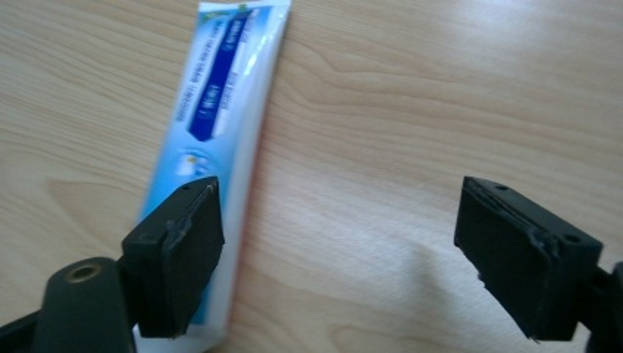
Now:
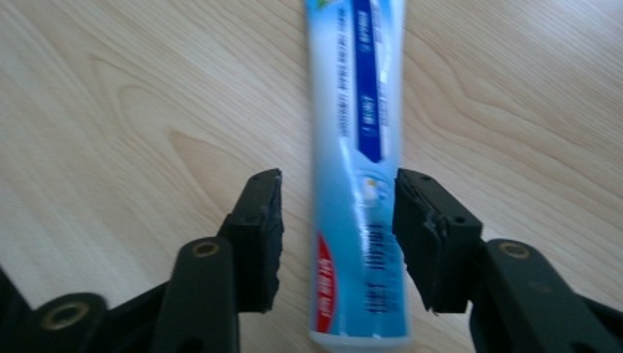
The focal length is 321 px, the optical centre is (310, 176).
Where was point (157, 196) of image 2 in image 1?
[34, 249]
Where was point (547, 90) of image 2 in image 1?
[410, 45]
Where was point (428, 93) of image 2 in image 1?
[299, 78]
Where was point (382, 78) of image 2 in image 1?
[236, 69]
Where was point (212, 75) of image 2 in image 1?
[90, 121]
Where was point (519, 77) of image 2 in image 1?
[381, 42]
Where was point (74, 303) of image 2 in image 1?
on the gripper
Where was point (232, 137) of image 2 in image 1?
[112, 170]
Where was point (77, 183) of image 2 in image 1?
out of view
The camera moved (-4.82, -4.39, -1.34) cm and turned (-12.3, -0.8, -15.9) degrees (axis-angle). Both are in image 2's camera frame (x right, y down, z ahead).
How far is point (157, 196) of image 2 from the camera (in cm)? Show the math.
Same point in image 1: (34, 249)
Lens distortion: small
Corrected for the turn = (34, 249) rotated by (12.3, 0.8, 15.9) degrees = (42, 103)
Parallax in x = 42 - 157 = -115 px
Pixels from centre = 42 - 310 = -268 px
Depth = (focal length * move right - pixels from centre * move ahead) / parallax = (321 * (-4.82) - (-268) * (-1.34)) / (-115) = (-1547.22 - 359.12) / (-115) = -1906.34 / (-115) = 16.6 cm
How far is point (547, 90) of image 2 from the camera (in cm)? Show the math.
Same point in image 1: (410, 45)
Lens distortion: small
Corrected for the turn = (410, 45) rotated by (12.3, 0.8, 15.9) degrees = (472, -6)
Parallax in y = -6 - 90 = -96 px
Pixels from centre = -6 - 176 = -182 px
Depth = (focal length * move down - pixels from centre * move ahead) / parallax = (321 * (-4.39) - (-182) * (-1.34)) / (-96) = (-1409.19 - 243.88) / (-96) = -1653.07 / (-96) = 17.2 cm
